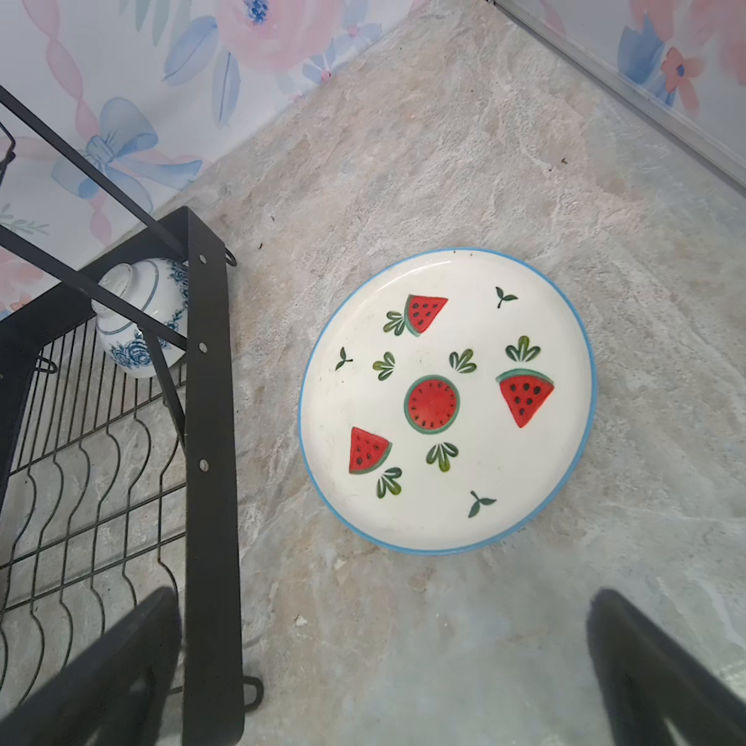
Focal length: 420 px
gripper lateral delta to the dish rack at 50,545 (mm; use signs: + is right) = -311
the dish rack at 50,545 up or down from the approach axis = down
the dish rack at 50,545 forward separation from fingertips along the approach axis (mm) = 226
